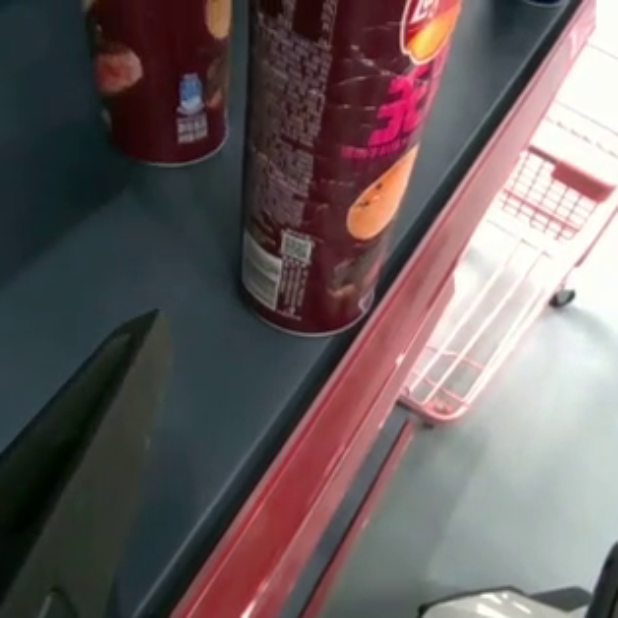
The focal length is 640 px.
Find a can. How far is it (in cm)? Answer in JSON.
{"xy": [347, 56], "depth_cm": 19.7}
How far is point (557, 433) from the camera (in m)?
1.45
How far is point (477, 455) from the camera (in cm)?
137.6
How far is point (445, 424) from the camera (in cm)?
139.2
